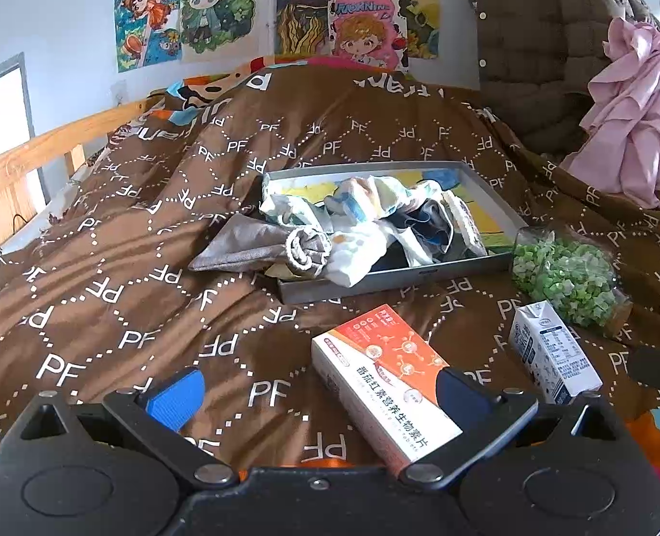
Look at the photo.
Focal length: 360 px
1. Does the point at (551, 511) fall at a range of less than 9.6 cm from the camera? Reply YES or NO.
YES
2. Does the point at (263, 391) fall at a range of less than 10 cm from the camera? Reply YES or NO.
NO
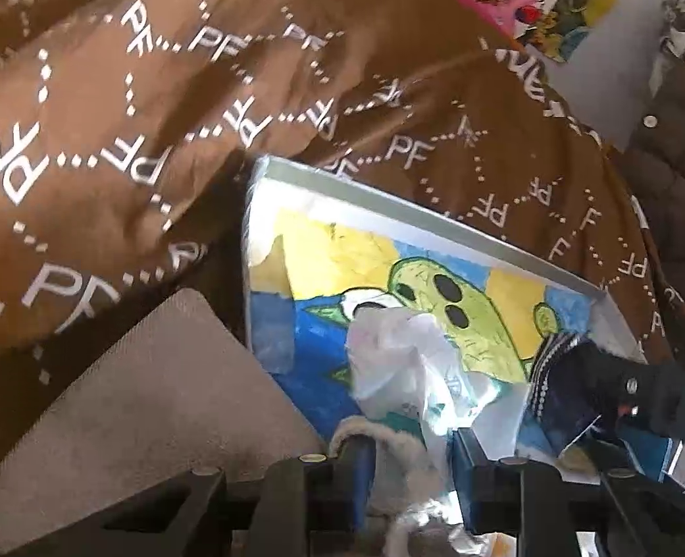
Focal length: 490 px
3. Does the point at (379, 335) fall at a range of less than 30 cm from the camera? Reply YES or NO.
YES
4. Does the point at (396, 159) fall at a range of less than 20 cm from the camera? Reply YES or NO.
NO
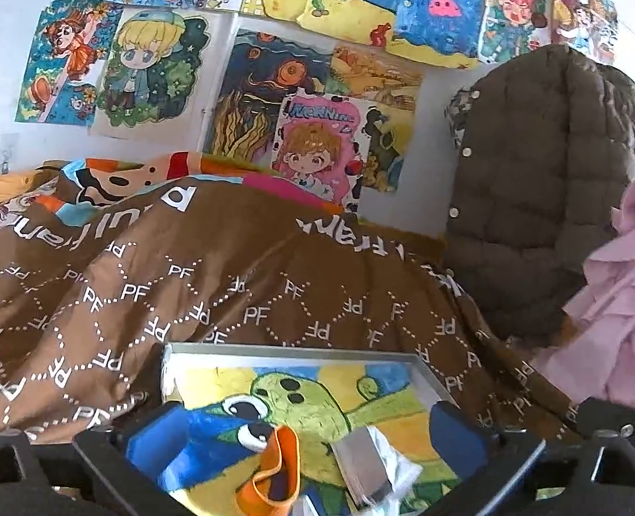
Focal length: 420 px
5. Does the point at (353, 210) fall at a range of less than 200 cm from the camera? Reply YES or NO.
YES
6. Does the point at (55, 218) fall at a range of less than 140 cm from the camera? Reply YES or NO.
YES
